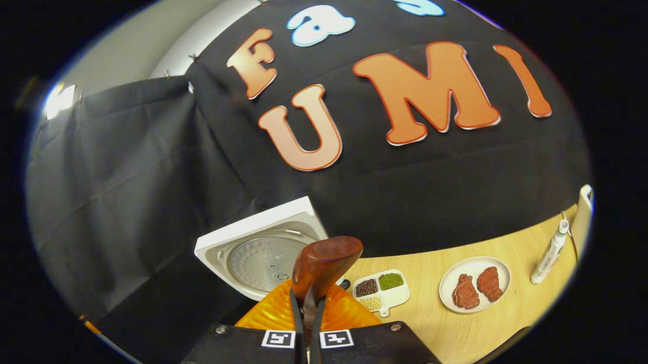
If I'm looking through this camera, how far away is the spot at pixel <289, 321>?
7.4cm.
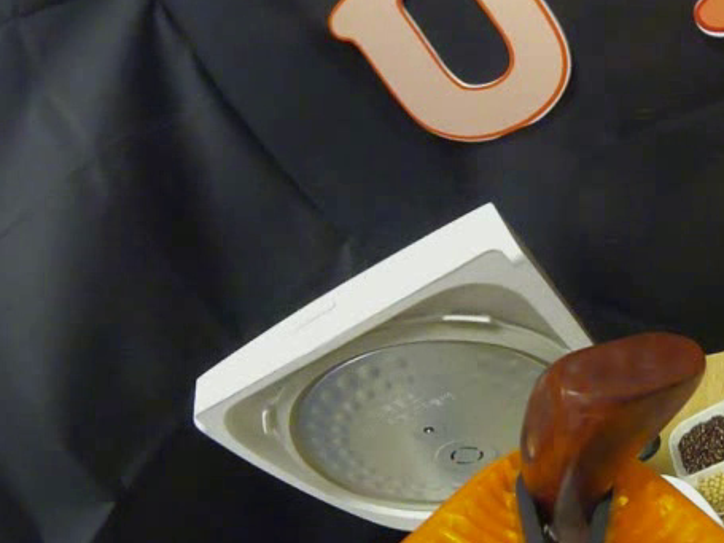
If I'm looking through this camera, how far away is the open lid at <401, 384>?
25.9cm.
